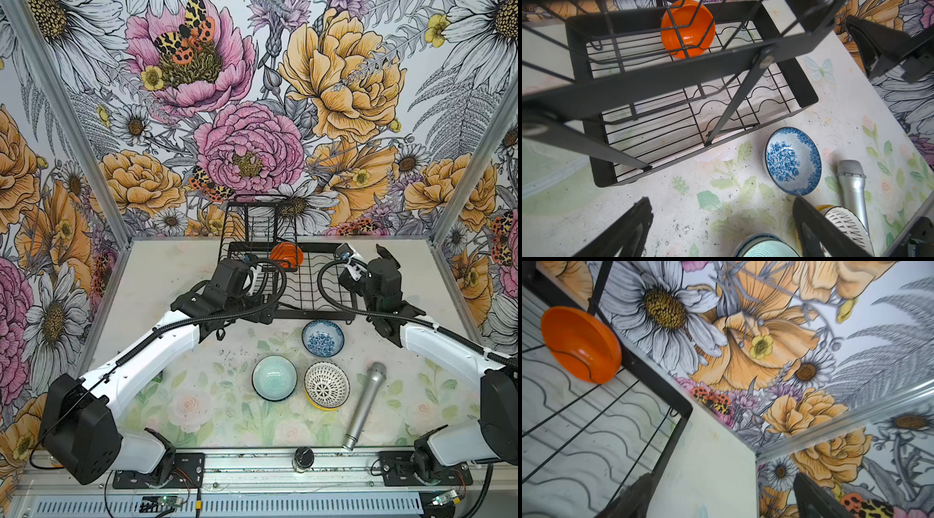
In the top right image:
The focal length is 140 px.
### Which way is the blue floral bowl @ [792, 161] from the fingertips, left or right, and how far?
right by 158 millimeters

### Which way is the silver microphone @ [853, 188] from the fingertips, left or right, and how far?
right by 279 millimeters

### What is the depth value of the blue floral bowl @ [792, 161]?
around 318 millimeters

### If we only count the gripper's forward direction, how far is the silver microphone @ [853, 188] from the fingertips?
around 150 millimeters

